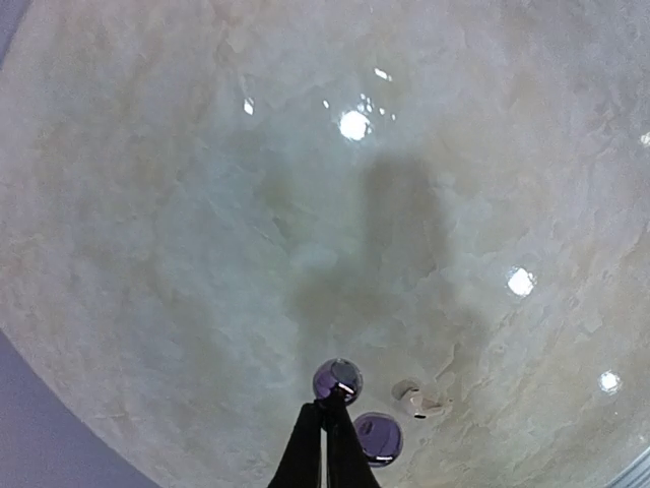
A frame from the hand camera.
> Pixel (314,78) or pixel (76,313): which one is farther away from the camera?
Pixel (76,313)
> Compare the depth of pixel (390,209) and pixel (134,292); which is closer to the camera?
Pixel (390,209)
> Out of pixel (33,196) and pixel (352,230), which is closer in?
Pixel (352,230)
> So how far away from us is pixel (516,246) in this picture? Roughly is fine.
17 cm
> How much distance lies between pixel (516,246) and pixel (352,230), point to point? Roughly is fine.
9 cm
